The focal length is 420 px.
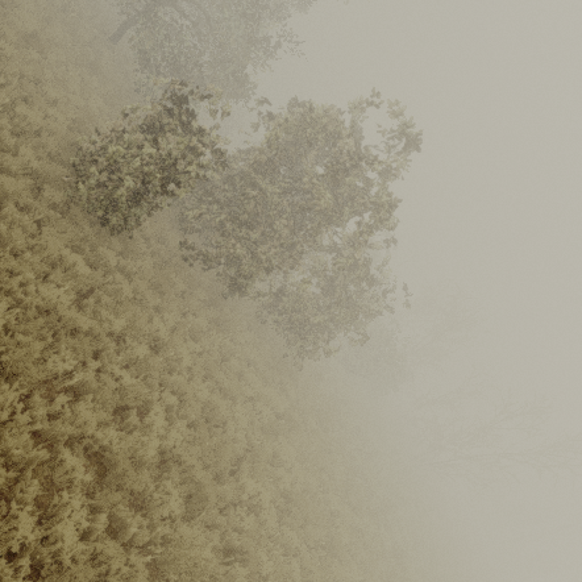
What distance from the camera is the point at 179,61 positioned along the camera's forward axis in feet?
58.1

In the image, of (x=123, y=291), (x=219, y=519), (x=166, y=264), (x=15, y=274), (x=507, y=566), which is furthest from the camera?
(x=507, y=566)

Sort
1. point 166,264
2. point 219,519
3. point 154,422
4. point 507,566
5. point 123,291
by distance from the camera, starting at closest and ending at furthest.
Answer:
1. point 154,422
2. point 219,519
3. point 123,291
4. point 166,264
5. point 507,566

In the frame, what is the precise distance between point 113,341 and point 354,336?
23833mm

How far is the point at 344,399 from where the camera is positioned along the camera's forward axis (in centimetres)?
2324

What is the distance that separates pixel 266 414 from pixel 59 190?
311 inches

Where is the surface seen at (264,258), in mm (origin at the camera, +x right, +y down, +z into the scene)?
(-795, -854, 11586)

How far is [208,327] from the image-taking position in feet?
40.1

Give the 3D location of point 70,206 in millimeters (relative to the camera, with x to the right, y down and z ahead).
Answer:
(-4847, -1849, 8814)

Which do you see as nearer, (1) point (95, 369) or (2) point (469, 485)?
(1) point (95, 369)

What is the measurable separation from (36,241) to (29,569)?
521cm

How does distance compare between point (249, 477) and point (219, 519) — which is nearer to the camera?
point (219, 519)

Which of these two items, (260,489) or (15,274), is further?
(260,489)

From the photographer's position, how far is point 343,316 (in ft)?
49.1

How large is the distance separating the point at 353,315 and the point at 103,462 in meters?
10.2

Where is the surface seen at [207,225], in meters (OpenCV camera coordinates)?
(-3.13, -2.36, 15.34)

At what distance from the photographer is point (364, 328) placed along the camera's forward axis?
1693 centimetres

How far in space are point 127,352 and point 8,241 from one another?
2853 mm

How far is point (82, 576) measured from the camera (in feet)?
14.2

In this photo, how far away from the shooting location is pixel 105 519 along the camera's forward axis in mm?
5291

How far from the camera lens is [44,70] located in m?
12.1
